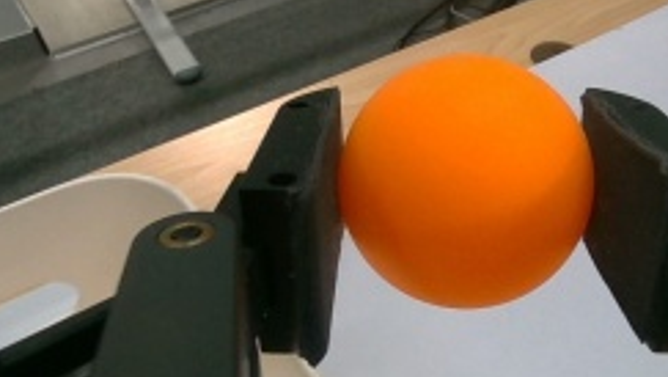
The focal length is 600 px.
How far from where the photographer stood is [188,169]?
46.0 cm

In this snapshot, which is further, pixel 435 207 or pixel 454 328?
pixel 454 328

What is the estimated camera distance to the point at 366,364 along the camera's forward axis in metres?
0.316

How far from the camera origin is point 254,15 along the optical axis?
183.4 cm

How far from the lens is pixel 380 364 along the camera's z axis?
31.5 centimetres

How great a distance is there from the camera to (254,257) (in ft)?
0.278

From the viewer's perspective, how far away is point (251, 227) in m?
0.085

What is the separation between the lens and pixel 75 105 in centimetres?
159.8

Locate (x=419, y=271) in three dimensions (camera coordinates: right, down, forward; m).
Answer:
(0.015, 0.014, 0.099)

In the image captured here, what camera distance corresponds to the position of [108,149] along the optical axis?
148.3 cm

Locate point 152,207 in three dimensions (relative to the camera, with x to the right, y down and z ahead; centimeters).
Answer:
(-6.2, 0.7, 22.0)

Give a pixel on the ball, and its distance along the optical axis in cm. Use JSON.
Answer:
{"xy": [465, 180], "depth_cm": 9.1}

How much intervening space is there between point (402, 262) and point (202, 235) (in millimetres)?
35

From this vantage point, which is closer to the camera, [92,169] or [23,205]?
[23,205]

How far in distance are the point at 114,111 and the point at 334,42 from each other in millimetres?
603

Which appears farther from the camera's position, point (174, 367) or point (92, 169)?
point (92, 169)

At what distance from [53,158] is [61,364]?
1529mm

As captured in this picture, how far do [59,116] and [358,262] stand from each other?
55.50 inches
